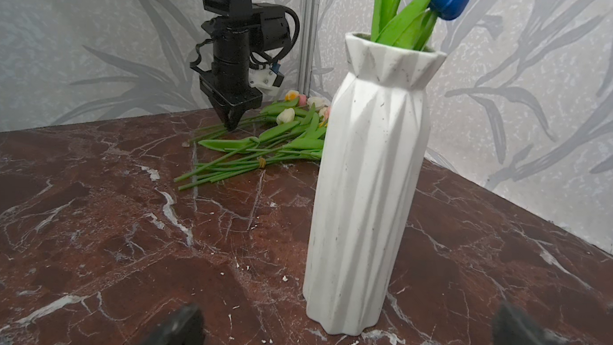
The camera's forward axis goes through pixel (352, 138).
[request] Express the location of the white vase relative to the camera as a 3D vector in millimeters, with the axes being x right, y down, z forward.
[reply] (22, -7, 201)
